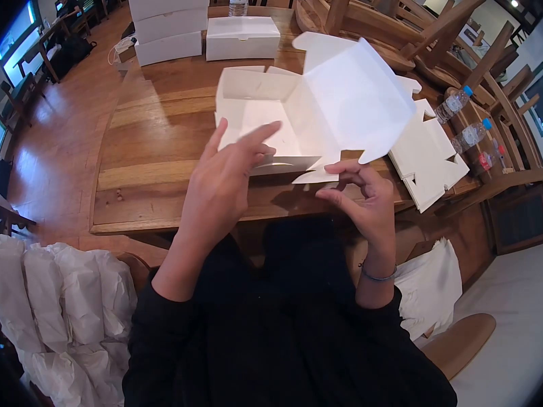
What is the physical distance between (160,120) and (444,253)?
89.5 cm

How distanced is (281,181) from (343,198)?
97mm

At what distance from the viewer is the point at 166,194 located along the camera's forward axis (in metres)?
0.287

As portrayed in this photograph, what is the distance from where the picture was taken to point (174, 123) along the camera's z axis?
0.324 meters

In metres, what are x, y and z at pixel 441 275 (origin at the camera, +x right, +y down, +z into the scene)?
(0.573, 0.252, 0.503)

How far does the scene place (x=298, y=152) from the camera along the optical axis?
1.121ft

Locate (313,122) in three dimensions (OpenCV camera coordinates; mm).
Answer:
(67, -131, 316)

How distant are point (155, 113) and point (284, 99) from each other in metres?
0.252

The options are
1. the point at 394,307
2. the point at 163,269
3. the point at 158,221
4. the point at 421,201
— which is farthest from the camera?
the point at 394,307

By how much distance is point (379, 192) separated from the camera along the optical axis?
23.1 centimetres

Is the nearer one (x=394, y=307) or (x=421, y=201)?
(x=421, y=201)

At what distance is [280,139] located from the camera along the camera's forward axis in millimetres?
338

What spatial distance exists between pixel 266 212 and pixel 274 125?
0.137 metres

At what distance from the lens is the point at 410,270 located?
1.613 feet

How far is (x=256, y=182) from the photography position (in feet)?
0.979

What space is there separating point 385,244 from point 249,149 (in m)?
0.220

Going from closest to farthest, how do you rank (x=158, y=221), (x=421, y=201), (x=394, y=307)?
(x=158, y=221) < (x=421, y=201) < (x=394, y=307)

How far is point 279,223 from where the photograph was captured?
1.925 feet

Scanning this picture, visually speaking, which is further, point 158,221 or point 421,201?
point 421,201

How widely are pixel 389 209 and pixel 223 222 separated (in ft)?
0.663

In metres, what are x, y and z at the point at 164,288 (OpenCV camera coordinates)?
(-0.147, 0.116, 0.242)

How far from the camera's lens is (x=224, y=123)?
233mm
